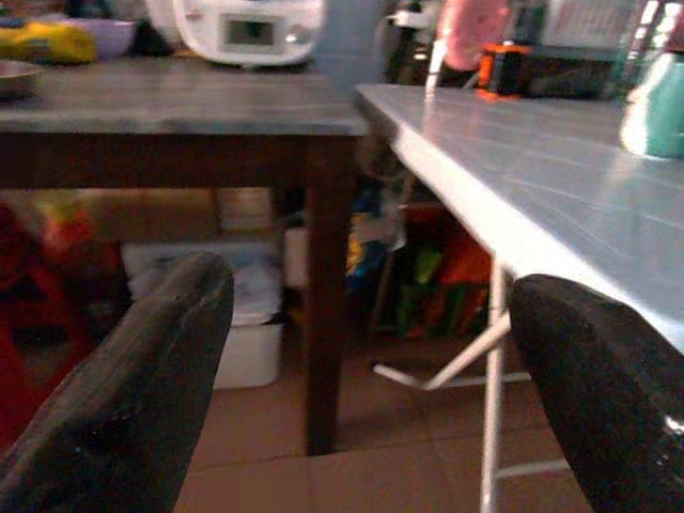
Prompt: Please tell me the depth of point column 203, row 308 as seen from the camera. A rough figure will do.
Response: I'd estimate 8 cm.

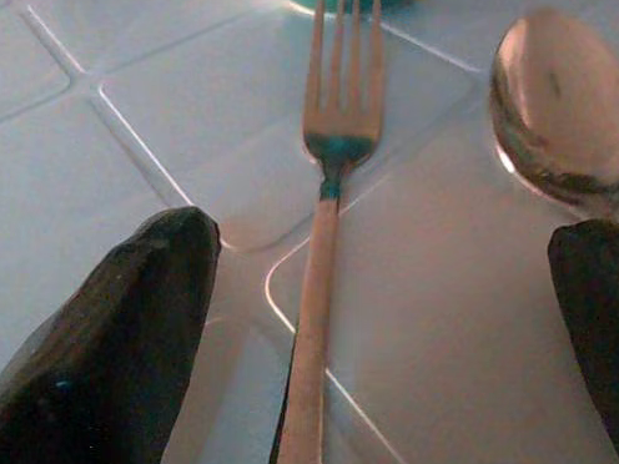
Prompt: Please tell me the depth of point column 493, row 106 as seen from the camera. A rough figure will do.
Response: I'd estimate 13 cm.

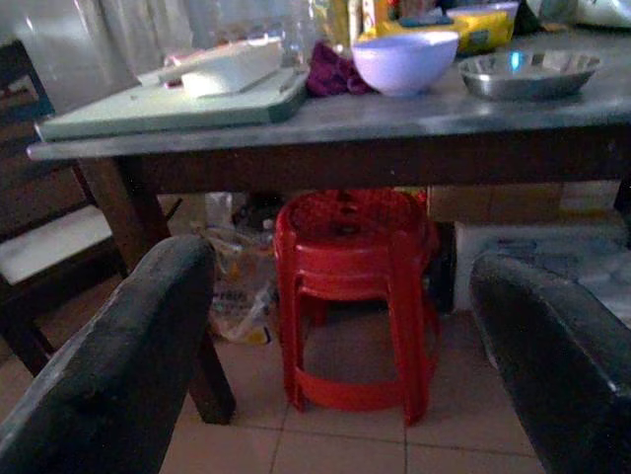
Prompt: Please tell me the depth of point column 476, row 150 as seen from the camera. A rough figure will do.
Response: I'd estimate 48 cm.

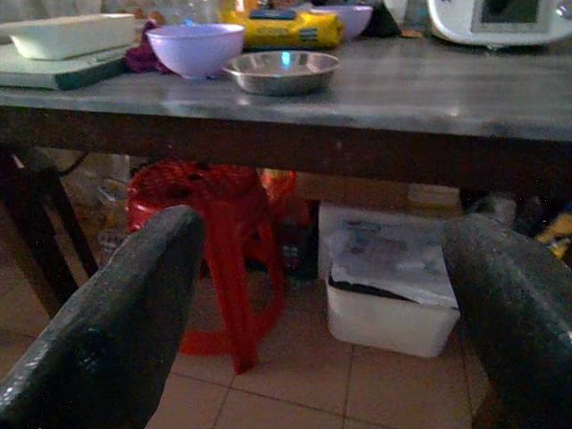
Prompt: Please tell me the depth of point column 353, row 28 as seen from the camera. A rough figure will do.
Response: I'd estimate 80 cm.

